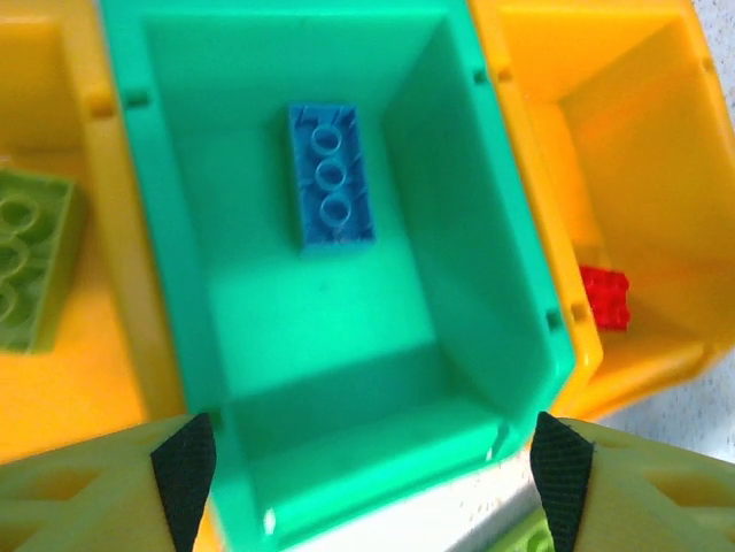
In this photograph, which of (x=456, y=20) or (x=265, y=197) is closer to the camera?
(x=456, y=20)

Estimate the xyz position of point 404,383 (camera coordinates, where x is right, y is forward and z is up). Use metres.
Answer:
(0.018, 0.209, -0.051)

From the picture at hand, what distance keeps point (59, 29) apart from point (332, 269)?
128 millimetres

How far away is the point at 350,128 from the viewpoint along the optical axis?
0.657 feet

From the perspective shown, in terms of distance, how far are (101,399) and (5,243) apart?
0.066 metres

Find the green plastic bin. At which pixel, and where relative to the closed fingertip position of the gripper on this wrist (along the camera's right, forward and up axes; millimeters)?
(172, 230), offset (-53, 24, 46)

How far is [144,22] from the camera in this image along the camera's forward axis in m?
0.127

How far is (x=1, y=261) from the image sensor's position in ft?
0.509

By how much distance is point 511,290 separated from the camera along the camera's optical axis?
15.7cm

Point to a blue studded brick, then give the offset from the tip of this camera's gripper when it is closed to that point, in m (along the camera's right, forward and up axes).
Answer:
(329, 175), offset (-0.018, 0.101, 0.078)

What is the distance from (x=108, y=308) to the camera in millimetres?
178

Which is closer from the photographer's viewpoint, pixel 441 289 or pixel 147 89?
pixel 147 89

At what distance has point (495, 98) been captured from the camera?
15.8cm

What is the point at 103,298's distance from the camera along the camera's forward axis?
7.02 inches

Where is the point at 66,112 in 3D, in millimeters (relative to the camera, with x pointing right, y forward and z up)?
(-104, 153, 56)

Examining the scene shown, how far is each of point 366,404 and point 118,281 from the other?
12.3cm

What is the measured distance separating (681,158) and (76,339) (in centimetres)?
27.8

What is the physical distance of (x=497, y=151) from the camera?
154mm

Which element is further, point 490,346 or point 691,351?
point 691,351
